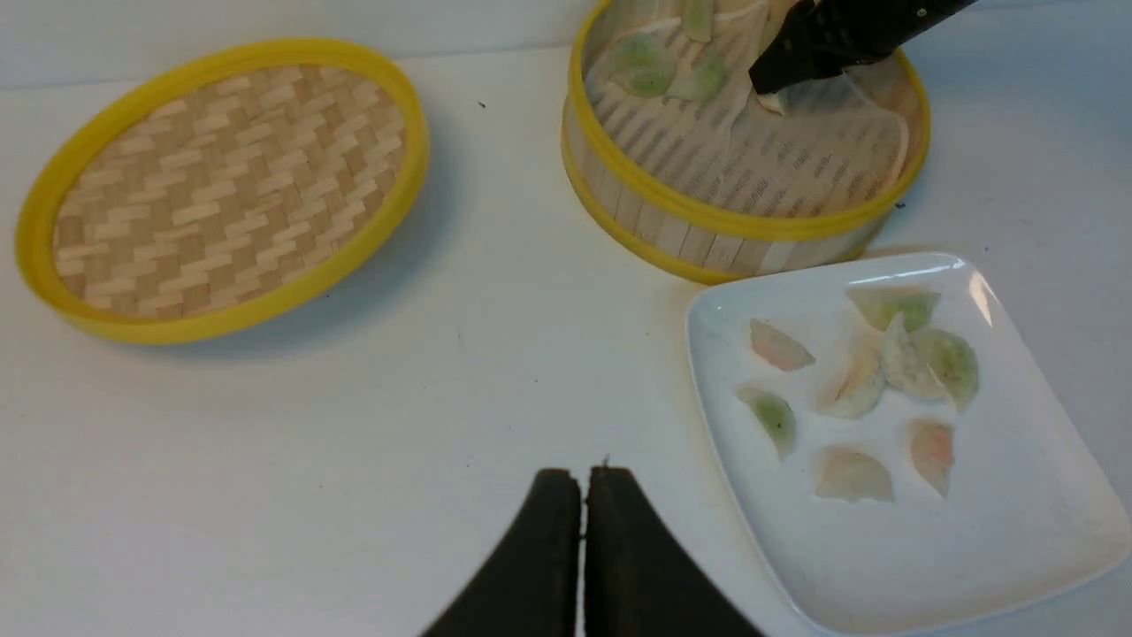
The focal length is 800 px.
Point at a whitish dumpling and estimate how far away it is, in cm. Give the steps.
Position in the image: (854, 480)
Endpoints: (822, 471), (892, 482)
Size in the image = √((892 - 822)² + (482 - 471)²) = 71 px
Real size ≈ 4.4 cm
Depth = focal length · real size / size in the image = 800 · 4.4 / 71 = 49.6 cm
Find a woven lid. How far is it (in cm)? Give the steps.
Position in the image: (222, 197)
Endpoints: (48, 247), (424, 134)
Size in the image = √((424 - 48)² + (247 - 134)²) = 393 px
Real size ≈ 24.8 cm
Depth = focal length · real size / size in the image = 800 · 24.8 / 393 = 50.5 cm
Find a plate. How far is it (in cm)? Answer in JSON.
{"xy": [925, 563], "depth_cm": 47.6}
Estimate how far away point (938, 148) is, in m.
0.671
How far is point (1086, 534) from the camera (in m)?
0.497
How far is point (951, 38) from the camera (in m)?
0.749
